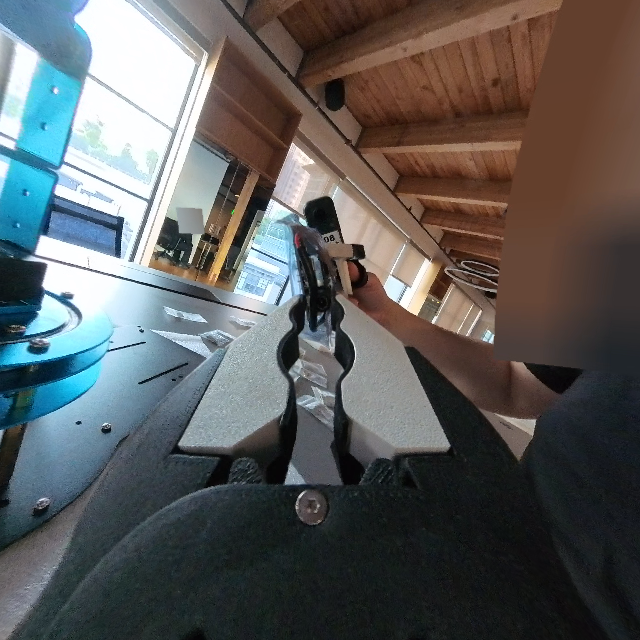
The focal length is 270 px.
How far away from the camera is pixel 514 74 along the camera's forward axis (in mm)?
2297

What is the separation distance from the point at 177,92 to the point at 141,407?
12.440 feet

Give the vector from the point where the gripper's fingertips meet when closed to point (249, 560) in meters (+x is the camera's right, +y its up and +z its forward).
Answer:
(-0.011, -0.054, -0.109)

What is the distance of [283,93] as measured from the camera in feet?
9.398

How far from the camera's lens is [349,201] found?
449.1 cm

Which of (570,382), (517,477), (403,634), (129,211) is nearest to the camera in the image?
(403,634)

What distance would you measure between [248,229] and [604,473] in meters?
3.594

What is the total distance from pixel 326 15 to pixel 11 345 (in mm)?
3789

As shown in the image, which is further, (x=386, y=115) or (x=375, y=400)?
(x=386, y=115)

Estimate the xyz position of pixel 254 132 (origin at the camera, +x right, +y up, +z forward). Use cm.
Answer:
(-75.2, 215.3, 308.3)

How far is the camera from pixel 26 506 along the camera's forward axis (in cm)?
11.9

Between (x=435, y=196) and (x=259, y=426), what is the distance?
5.097 metres

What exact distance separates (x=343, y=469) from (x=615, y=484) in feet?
0.614

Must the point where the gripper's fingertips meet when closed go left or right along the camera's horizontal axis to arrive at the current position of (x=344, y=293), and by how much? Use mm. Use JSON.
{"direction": "right", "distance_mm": 28}

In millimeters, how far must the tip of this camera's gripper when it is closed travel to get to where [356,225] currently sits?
4999

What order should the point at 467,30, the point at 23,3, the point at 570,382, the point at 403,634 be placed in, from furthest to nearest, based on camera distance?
the point at 467,30
the point at 570,382
the point at 23,3
the point at 403,634

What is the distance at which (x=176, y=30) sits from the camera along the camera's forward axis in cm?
247.0

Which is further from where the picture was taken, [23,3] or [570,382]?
[570,382]

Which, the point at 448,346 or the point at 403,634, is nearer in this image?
the point at 403,634

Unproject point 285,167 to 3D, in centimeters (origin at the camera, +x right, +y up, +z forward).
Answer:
(-46.2, 203.7, 359.4)

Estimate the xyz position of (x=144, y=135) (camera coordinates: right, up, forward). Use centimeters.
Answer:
(-181.8, 191.2, 278.2)

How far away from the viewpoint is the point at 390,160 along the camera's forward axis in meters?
4.507

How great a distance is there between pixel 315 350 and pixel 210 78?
3047 millimetres

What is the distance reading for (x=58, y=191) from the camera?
2565 millimetres

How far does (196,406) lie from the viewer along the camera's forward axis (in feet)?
0.244

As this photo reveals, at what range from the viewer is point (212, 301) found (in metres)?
0.631

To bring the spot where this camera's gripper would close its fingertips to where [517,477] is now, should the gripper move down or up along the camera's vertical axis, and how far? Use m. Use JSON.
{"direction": "down", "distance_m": 0.048}
